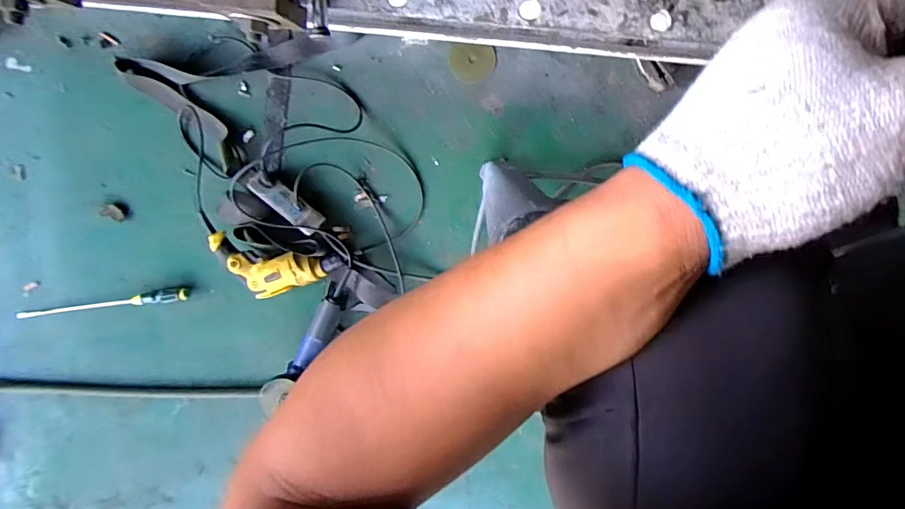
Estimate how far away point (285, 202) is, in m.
1.04
